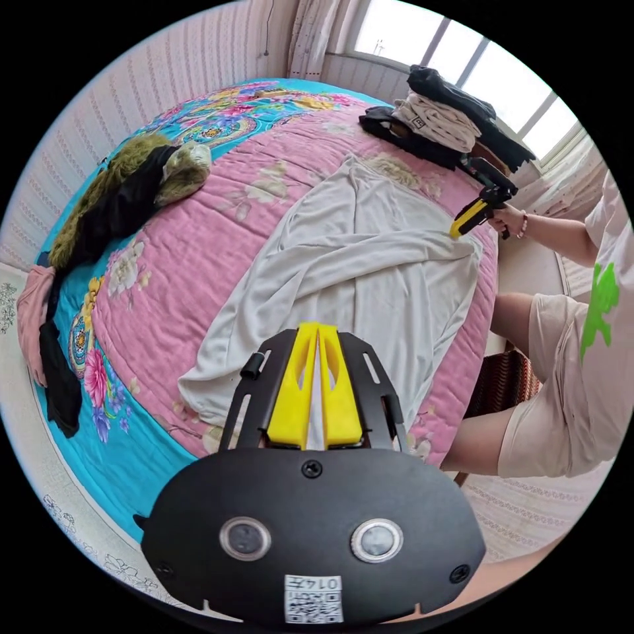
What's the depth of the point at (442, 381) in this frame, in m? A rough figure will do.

About 0.34 metres

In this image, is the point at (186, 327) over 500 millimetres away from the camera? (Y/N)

N

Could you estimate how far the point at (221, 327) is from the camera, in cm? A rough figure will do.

About 30 centimetres

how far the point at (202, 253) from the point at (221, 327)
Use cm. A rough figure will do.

About 17 centimetres

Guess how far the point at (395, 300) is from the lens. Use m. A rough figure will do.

About 0.34 metres

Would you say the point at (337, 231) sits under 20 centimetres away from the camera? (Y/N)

N

